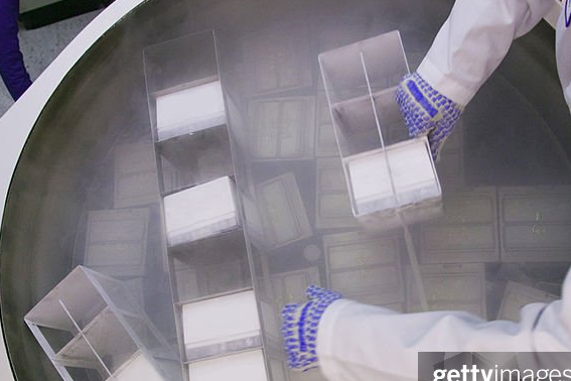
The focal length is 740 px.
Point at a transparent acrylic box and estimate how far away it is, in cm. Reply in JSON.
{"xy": [378, 133], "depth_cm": 105.4}
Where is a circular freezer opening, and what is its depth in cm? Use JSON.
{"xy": [262, 103], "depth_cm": 117.7}
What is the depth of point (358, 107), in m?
1.049
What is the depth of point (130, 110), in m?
1.184
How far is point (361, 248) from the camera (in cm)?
108.7
